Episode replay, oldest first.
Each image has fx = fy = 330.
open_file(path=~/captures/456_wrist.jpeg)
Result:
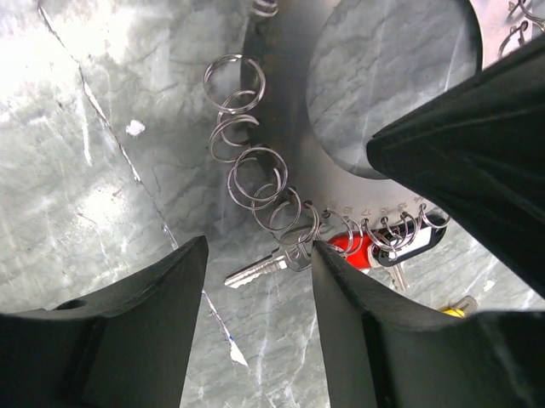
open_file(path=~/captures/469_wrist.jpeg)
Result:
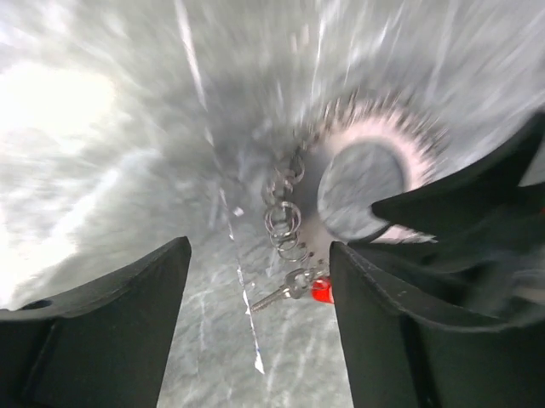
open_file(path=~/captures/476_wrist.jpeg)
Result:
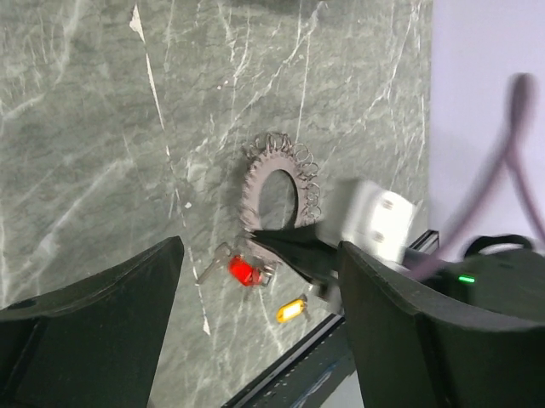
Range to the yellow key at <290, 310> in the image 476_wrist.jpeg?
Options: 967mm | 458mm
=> 458mm
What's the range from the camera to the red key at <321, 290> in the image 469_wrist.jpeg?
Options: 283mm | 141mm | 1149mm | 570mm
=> 283mm
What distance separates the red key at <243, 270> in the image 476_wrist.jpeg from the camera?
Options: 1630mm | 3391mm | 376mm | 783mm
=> 376mm
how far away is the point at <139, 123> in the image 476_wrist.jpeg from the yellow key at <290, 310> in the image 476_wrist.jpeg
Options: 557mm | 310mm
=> 310mm
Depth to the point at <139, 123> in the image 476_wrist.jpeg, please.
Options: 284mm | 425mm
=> 284mm
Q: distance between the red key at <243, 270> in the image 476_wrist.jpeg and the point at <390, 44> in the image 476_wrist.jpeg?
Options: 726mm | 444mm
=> 444mm
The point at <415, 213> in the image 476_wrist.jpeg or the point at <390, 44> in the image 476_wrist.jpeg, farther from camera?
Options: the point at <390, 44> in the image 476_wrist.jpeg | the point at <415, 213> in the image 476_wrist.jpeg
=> the point at <415, 213> in the image 476_wrist.jpeg
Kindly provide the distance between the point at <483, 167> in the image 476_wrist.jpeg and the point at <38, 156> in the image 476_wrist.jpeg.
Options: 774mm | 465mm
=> 774mm
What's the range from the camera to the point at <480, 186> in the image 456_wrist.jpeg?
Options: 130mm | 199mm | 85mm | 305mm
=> 85mm
